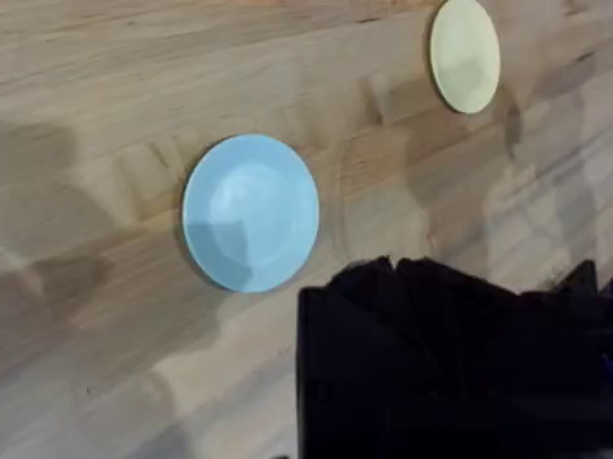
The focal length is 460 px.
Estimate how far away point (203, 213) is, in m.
0.319
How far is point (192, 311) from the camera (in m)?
0.323
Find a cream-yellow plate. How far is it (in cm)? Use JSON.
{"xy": [465, 52], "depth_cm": 47.3}
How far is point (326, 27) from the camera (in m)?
0.377
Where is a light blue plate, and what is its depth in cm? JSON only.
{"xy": [249, 196], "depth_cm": 33.9}
